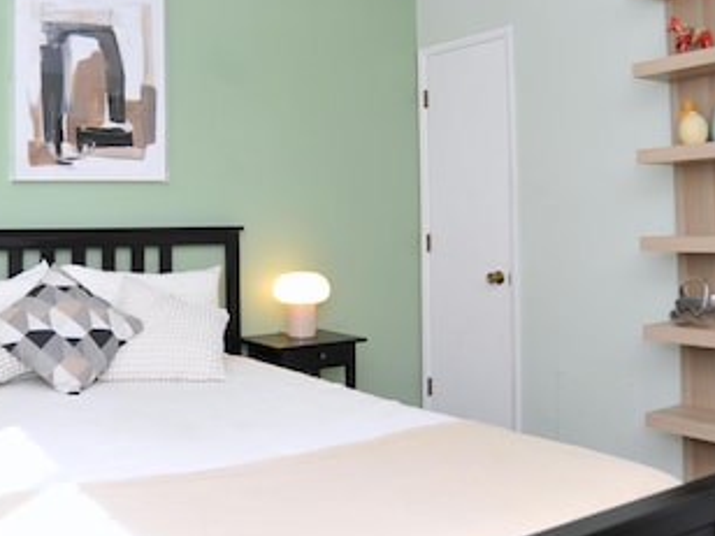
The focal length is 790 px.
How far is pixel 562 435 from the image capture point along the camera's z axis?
387cm

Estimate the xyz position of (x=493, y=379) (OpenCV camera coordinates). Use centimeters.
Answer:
(65, 55, 413)

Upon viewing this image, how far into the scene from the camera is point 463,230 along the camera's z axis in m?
4.26

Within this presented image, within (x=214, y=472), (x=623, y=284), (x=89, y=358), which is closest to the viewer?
(x=214, y=472)

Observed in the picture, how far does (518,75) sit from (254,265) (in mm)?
1548

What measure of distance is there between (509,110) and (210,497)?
2.91m

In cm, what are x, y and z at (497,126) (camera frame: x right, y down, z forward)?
(66, -69, 406)

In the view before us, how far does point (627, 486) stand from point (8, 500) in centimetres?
128

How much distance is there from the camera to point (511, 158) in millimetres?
4014

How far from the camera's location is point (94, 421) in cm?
218

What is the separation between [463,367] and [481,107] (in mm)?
1321

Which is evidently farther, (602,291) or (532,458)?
(602,291)

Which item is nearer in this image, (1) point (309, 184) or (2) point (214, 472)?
(2) point (214, 472)

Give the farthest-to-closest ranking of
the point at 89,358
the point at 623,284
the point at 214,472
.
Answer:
1. the point at 623,284
2. the point at 89,358
3. the point at 214,472

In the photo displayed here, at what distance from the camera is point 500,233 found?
4080 millimetres

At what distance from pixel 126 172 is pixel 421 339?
1895 mm

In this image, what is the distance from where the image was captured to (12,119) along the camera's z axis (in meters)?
3.07

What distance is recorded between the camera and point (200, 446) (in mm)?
1972

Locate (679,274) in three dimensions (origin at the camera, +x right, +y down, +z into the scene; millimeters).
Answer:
(1248, 27, 3463)

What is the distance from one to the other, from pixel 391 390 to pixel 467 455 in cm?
236

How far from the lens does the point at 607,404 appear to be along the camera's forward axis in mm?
3719

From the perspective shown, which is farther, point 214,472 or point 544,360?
point 544,360

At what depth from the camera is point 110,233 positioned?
3290 millimetres
